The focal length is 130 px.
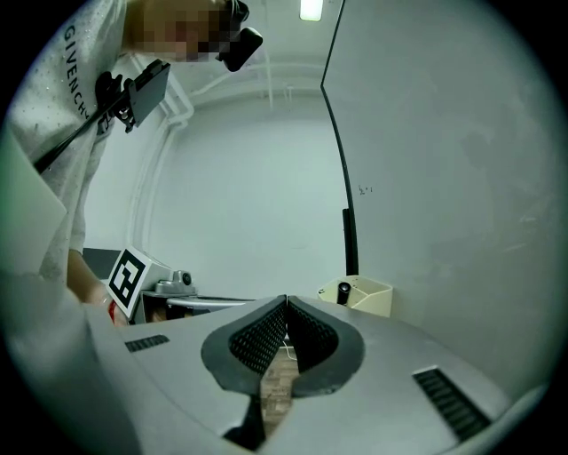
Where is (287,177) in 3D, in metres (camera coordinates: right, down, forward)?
(0.051, -0.670, 1.778)

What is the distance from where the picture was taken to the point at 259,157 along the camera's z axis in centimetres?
185.5

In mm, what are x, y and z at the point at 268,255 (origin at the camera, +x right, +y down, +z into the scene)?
(-193, 357, 1606)

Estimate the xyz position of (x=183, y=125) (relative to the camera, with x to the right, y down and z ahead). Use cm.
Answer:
(-200.9, -199.8, 192.1)

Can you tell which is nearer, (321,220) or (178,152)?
(321,220)

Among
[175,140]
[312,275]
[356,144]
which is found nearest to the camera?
[356,144]

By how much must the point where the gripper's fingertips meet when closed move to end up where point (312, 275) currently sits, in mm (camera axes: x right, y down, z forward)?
(351, 546, 1439)

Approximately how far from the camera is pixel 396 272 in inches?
7.05

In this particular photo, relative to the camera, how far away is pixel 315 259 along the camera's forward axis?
157.6 cm

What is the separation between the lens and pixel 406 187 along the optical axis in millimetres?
160

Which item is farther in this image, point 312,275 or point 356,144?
point 312,275

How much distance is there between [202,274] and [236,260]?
542 mm

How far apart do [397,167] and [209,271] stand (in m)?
1.977

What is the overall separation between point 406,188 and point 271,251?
1538mm

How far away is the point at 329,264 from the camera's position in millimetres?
1559

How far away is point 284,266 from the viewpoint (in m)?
1.578

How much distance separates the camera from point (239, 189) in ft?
5.814

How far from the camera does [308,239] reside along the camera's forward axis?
1.620 meters

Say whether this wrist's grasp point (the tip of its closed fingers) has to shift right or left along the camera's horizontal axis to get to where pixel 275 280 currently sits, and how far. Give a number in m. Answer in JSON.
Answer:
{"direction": "left", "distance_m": 0.098}

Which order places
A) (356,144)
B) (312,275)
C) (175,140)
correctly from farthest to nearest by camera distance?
(175,140), (312,275), (356,144)

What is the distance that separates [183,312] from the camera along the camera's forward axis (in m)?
0.119

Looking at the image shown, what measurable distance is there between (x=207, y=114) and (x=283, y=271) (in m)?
3.377

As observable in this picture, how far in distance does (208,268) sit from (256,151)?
5.993ft

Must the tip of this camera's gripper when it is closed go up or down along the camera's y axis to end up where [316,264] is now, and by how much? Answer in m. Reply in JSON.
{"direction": "down", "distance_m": 0.408}

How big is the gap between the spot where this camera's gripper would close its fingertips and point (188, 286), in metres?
0.151

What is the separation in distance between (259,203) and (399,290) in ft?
5.542
